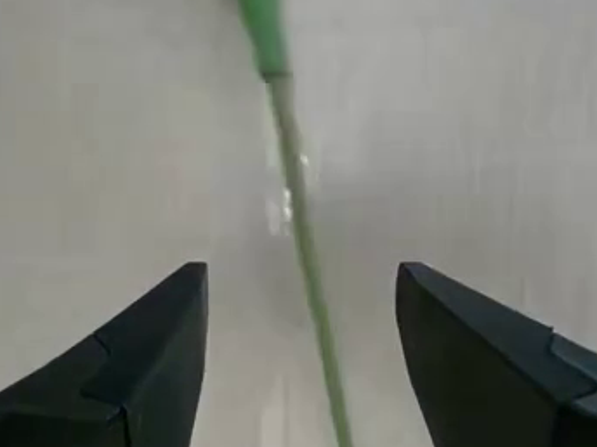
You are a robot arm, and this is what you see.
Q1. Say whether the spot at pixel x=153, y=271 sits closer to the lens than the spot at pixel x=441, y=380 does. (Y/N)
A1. N

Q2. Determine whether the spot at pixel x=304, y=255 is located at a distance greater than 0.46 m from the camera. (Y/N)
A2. N

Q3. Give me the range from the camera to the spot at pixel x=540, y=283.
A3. Depth: 0.195 m.

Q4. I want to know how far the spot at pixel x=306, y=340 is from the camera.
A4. It's roughly 0.203 m from the lens.

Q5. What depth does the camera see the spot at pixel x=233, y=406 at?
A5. The depth is 0.206 m.

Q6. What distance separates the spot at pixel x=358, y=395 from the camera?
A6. Roughly 0.201 m from the viewpoint.

